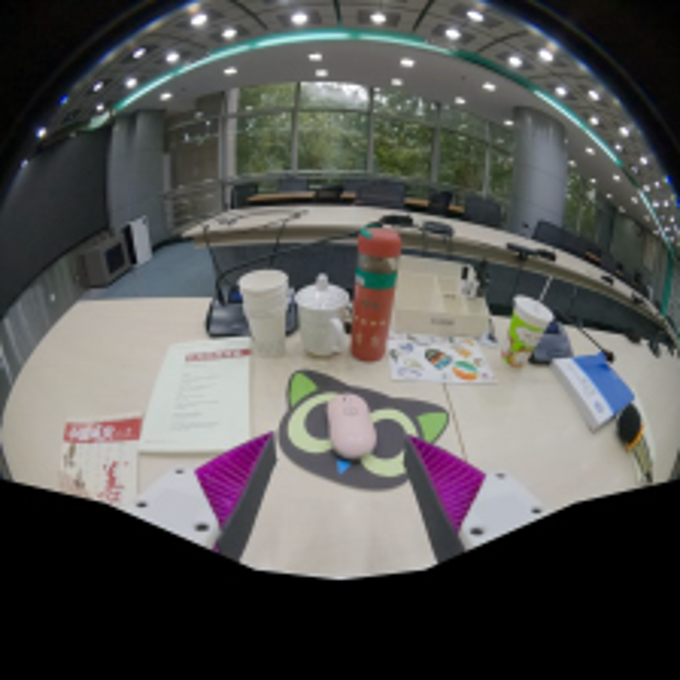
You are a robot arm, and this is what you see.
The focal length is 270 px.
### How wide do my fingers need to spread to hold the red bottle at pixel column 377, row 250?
The width of the red bottle at pixel column 377, row 250 is 56 millimeters.

